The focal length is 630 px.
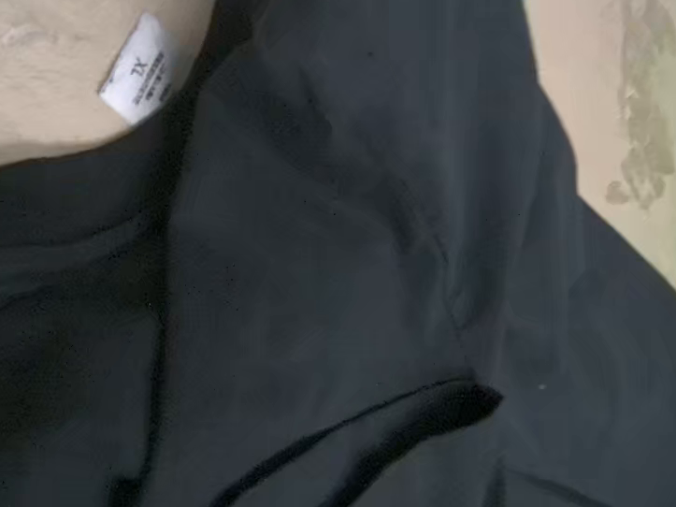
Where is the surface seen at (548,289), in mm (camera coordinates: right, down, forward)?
(94, 16, 300)

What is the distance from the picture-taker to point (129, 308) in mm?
151

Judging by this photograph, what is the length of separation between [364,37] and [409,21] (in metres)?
0.018

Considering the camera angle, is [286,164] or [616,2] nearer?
[286,164]

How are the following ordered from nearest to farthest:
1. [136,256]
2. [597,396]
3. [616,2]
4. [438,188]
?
[136,256]
[438,188]
[597,396]
[616,2]

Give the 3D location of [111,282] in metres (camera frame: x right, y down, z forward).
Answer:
(-0.058, 0.007, 0.152)

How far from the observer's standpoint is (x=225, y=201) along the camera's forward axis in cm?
16.6

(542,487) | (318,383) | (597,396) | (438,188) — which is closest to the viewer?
(318,383)

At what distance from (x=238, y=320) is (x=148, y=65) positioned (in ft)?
0.234

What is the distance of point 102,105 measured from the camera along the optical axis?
16.1 centimetres

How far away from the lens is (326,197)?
0.601ft

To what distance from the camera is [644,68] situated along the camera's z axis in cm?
43.2

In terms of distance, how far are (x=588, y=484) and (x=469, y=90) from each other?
21.8 cm

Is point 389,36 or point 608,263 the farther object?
point 608,263

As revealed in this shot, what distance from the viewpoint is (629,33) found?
0.416 metres

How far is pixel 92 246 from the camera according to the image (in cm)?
15.1

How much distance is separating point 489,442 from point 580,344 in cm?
12.1

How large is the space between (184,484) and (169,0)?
0.125m

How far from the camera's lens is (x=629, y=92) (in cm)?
41.2

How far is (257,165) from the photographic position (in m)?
0.172

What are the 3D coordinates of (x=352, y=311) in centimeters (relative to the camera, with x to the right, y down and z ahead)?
(0.3, 1.6, 18.6)

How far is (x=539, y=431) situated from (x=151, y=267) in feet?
0.703

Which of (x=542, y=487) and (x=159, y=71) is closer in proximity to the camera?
(x=159, y=71)
